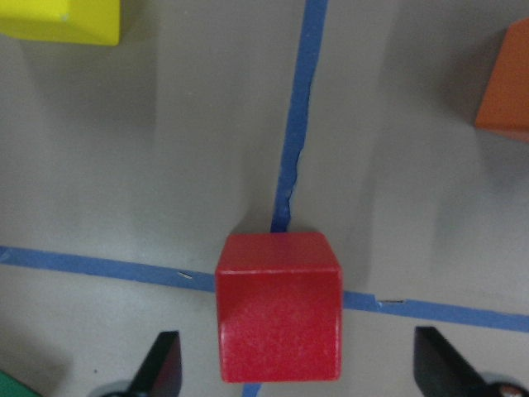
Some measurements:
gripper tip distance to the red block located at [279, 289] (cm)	3
